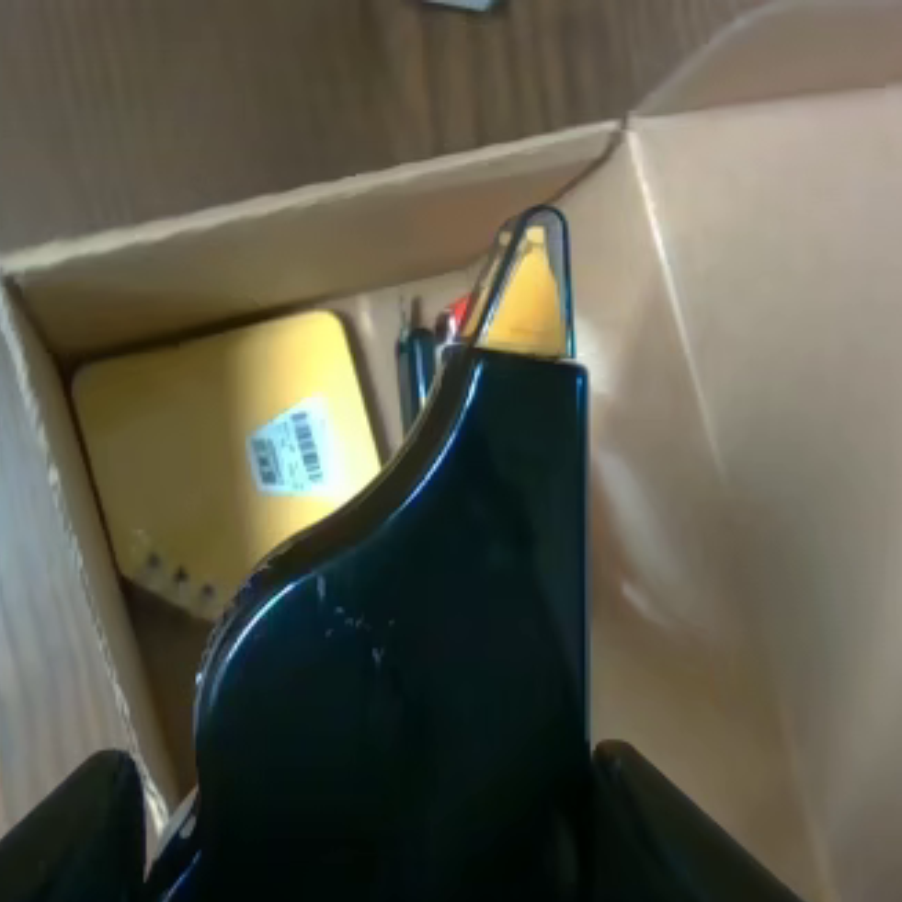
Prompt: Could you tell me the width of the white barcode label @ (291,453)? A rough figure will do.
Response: 1 inch

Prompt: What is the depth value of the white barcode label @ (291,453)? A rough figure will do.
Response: 10 inches

